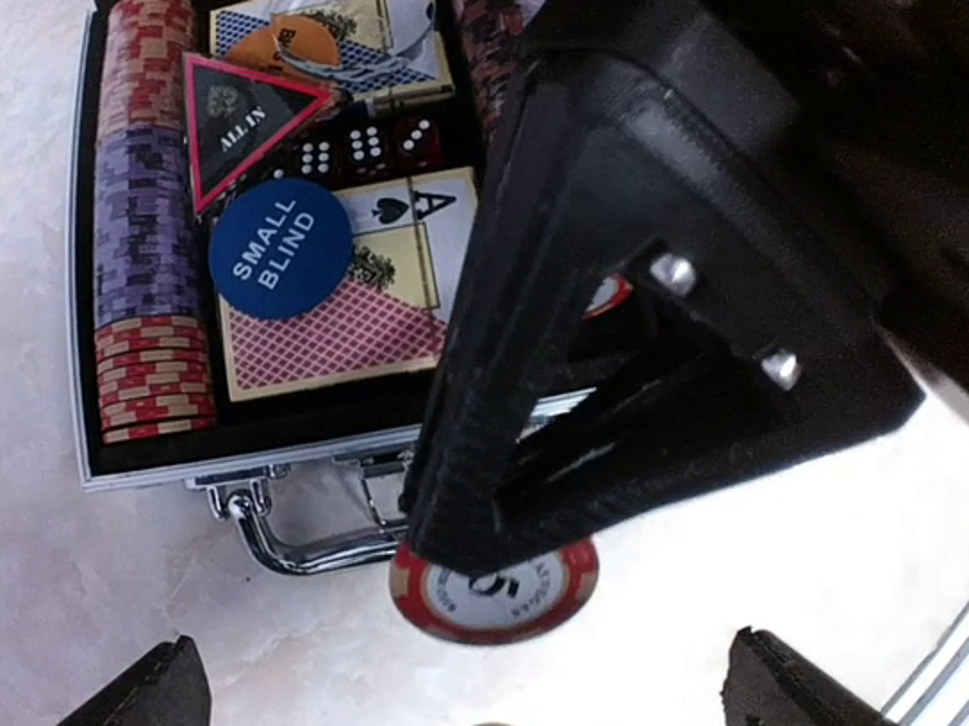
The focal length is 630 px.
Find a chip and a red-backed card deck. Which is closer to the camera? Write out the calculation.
Chip: at (507, 607), depth ≈ 11.5 cm
Red-backed card deck: at (379, 327), depth ≈ 19.6 cm
Compare the depths: 11.5 < 19.6
Closer to the camera: chip
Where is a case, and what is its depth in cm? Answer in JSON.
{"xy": [356, 425], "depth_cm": 18.6}
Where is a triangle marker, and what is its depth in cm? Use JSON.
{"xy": [245, 109], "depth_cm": 19.3}
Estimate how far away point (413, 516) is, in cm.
9.9
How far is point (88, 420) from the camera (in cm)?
18.5
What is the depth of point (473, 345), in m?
0.077
